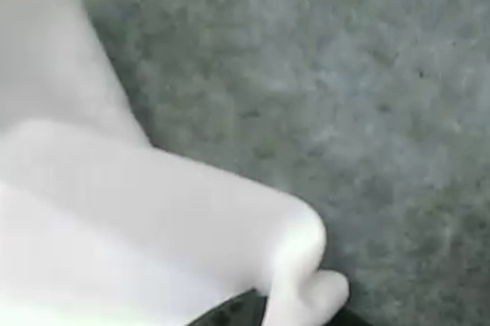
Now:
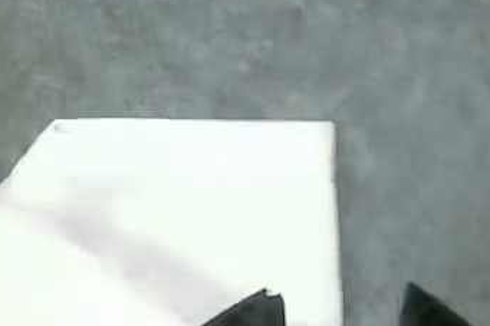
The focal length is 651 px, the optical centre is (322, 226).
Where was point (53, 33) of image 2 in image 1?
out of view
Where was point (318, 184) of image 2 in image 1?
out of view
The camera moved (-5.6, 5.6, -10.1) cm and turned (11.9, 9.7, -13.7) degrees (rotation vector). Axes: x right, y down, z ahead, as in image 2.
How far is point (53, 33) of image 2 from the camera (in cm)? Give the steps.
Same point in image 1: out of view, so can't triangulate
Depth ≈ 20.2 cm
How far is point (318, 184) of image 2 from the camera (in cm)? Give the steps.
Same point in image 1: out of view, so can't triangulate
Depth ≈ 21.5 cm
